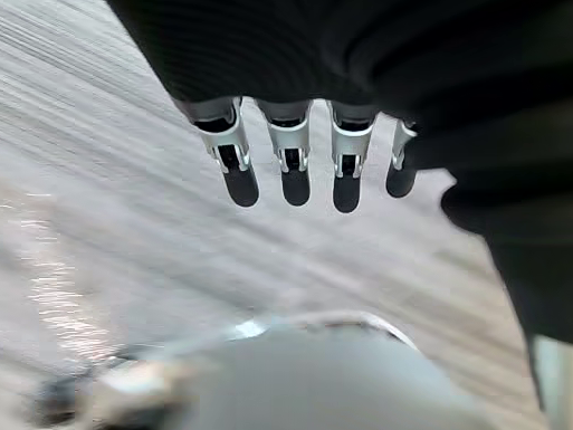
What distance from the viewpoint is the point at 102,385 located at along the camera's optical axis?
0.150 m

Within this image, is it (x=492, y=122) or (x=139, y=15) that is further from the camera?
(x=139, y=15)

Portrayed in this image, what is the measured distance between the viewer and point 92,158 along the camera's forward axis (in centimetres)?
54.4

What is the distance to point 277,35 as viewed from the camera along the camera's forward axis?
2.79 inches

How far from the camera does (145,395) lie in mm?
145

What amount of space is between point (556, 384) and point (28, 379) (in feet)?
2.086

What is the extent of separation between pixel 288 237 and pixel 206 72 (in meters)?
0.501

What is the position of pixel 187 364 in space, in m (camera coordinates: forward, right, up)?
(0.158, -0.047, -0.071)

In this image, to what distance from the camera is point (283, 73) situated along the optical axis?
3.23 inches

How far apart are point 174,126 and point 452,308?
600mm

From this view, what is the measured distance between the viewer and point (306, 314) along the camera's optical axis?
57.5cm

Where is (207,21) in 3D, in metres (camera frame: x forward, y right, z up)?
(0.071, -0.015, 0.037)

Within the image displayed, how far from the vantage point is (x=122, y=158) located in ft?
1.809

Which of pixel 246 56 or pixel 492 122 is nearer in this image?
pixel 492 122

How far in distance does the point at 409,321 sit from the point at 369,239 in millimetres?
176

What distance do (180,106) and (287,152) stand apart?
0.190 feet

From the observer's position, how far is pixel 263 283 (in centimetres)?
56.6

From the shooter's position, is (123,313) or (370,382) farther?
(123,313)

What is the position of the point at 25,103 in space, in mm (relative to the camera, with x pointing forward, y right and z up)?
(539, -374, 158)

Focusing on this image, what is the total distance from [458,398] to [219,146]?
0.134 m

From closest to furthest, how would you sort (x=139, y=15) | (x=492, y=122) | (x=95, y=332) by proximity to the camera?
(x=492, y=122), (x=139, y=15), (x=95, y=332)

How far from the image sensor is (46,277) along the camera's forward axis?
0.515m

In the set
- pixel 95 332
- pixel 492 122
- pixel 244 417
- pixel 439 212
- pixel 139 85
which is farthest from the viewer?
pixel 439 212
